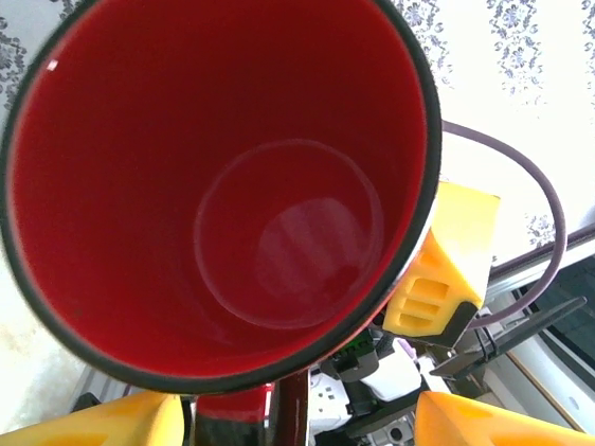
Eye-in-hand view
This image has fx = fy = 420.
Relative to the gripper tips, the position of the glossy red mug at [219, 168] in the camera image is higher.
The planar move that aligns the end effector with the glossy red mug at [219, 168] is 1.0 in left and 1.6 in up.
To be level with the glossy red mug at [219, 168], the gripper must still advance 2.4 in.
